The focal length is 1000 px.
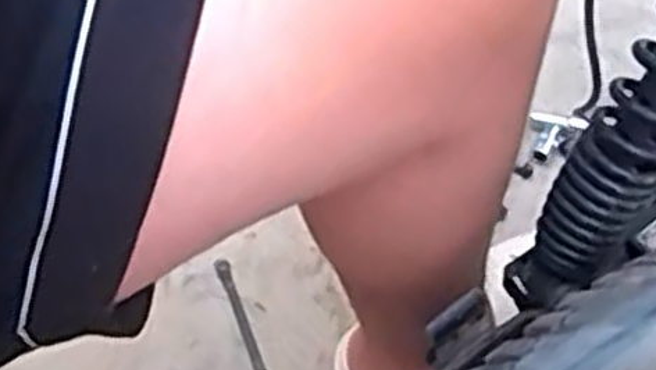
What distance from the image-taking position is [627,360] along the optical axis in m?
0.356

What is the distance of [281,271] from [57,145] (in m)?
0.547

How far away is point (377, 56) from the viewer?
1.255 ft

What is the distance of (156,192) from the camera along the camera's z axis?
0.393 m

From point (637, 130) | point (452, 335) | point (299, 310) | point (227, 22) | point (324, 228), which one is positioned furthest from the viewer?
point (299, 310)

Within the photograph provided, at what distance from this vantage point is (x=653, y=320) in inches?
14.40

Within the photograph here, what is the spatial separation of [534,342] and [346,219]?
0.198 meters

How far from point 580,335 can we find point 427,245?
191mm

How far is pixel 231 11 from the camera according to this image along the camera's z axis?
1.189 feet

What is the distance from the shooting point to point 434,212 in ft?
1.733

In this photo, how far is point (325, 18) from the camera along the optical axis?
36.4 centimetres

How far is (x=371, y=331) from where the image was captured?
2.312ft

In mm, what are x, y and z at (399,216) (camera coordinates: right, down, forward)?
(38, 17, 535)

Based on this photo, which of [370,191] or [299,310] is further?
[299,310]

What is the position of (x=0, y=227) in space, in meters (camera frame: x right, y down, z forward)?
(-0.119, 0.016, 0.376)

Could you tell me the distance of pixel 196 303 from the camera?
886 millimetres

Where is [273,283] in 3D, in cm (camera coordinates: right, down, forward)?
(-4.9, 8.7, 90.0)

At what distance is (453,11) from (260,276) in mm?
556

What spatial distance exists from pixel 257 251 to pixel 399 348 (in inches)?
10.73

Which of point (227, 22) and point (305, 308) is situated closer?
point (227, 22)

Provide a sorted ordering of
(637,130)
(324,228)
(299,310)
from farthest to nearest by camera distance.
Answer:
1. (299,310)
2. (324,228)
3. (637,130)

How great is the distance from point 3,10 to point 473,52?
175mm

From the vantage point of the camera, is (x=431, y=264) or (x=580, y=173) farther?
(x=431, y=264)
